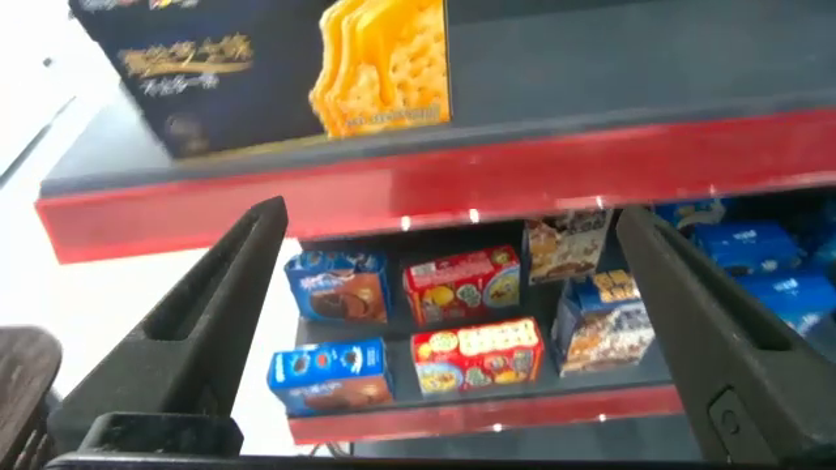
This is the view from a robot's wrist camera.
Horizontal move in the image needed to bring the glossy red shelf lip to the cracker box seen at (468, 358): left.
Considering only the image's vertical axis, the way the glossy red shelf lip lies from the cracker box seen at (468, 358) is up.
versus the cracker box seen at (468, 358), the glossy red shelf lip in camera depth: closer
